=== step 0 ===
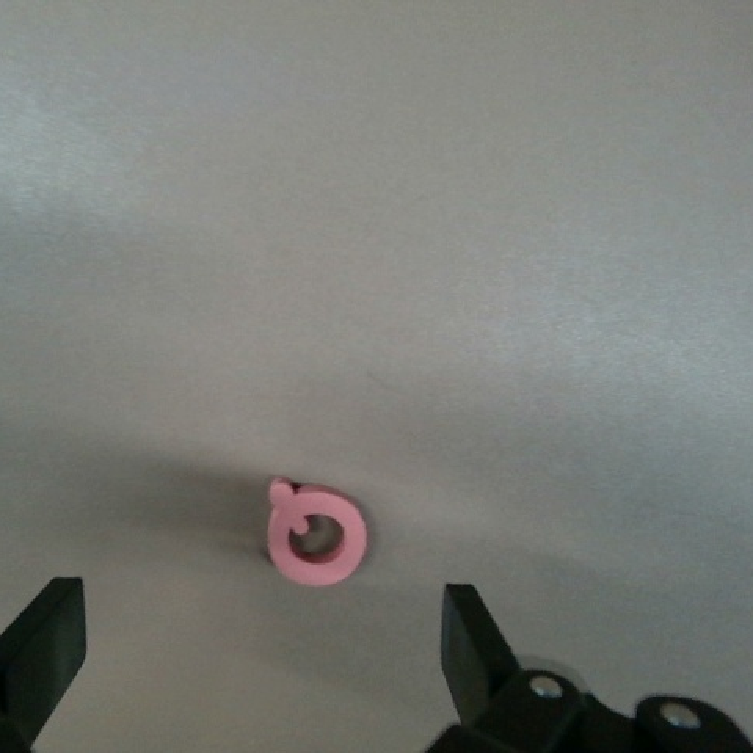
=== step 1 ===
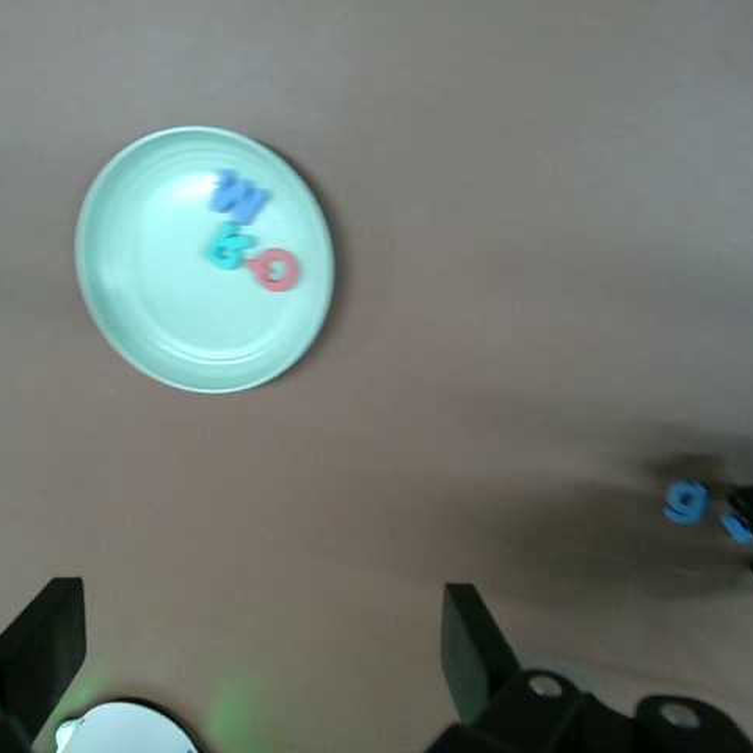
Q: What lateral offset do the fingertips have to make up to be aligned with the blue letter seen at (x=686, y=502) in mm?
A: right by 307
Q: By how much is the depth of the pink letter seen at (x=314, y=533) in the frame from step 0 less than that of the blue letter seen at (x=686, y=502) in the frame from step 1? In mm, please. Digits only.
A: 264
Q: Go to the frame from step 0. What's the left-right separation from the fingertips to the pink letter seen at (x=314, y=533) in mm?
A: right by 14
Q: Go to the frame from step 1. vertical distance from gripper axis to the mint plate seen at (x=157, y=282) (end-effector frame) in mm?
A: up by 114
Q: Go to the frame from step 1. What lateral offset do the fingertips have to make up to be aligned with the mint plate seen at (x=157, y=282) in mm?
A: left by 107
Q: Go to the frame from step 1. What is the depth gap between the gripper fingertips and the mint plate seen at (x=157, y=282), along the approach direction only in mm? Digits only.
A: 337
